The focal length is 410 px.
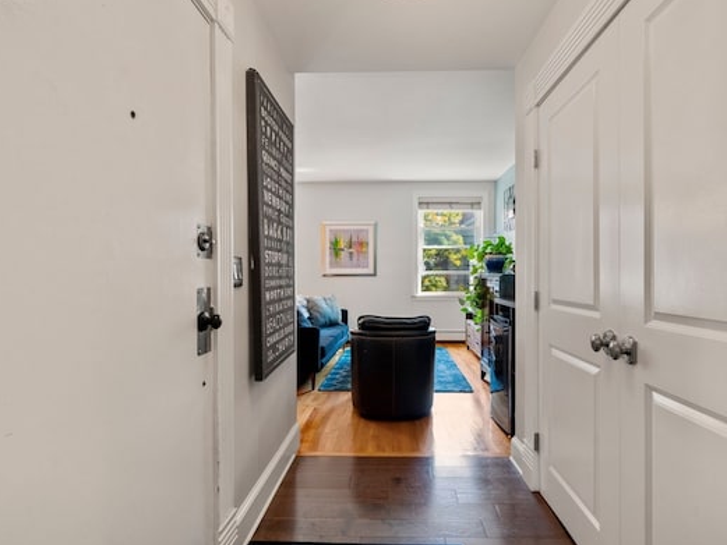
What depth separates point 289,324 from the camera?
2285 millimetres

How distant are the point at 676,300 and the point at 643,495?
1.92 feet

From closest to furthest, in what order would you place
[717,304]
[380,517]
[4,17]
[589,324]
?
[4,17]
[717,304]
[589,324]
[380,517]

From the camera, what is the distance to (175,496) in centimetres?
119

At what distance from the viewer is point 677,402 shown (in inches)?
39.9

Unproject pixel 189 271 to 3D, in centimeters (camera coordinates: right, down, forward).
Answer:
(-52, 0, 129)

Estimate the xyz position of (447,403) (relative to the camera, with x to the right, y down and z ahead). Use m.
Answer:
(0.71, 1.10, 3.44)

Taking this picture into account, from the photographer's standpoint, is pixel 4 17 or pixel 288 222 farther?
pixel 288 222

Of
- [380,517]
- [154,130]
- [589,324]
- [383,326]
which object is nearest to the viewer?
[154,130]

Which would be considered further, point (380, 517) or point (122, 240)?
point (380, 517)

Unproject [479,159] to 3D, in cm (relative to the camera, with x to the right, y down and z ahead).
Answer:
(147, -143, 512)

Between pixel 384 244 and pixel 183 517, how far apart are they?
546 cm

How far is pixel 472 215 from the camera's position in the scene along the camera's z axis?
639 cm

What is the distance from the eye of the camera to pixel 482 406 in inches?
131

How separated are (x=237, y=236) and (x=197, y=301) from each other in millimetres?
404

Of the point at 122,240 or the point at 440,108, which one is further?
the point at 440,108

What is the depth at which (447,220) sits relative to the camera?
644 cm

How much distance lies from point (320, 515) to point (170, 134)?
1.66 meters

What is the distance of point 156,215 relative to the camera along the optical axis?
1.10 meters

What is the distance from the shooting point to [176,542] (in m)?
1.20

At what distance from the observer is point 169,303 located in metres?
1.18

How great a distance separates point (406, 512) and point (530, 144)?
6.17 feet

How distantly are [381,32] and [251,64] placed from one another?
0.69m
